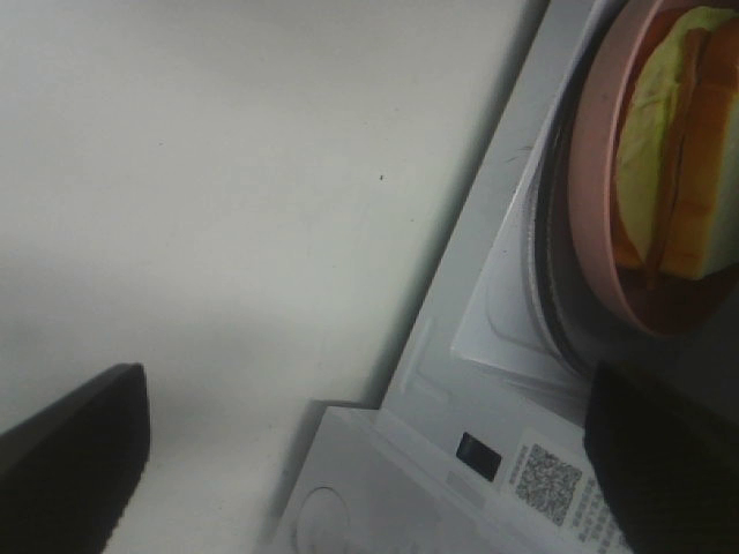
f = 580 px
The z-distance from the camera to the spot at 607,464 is 113 millimeters.
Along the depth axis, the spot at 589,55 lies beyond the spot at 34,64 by 95 millimeters.
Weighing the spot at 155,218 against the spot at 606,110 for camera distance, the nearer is the spot at 155,218.
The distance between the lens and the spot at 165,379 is 246 millimeters.
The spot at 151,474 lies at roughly 253 millimeters from the camera.
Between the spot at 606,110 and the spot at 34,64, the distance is 229 millimeters.
